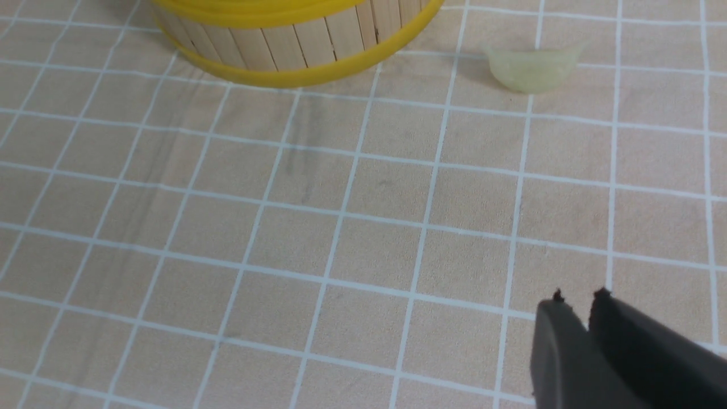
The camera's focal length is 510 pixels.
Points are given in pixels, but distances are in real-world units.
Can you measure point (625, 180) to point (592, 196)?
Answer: 2.1 cm
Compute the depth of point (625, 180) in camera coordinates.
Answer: 28.6 cm
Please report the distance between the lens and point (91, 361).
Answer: 28.2 cm
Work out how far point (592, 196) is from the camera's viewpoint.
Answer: 28.5 cm
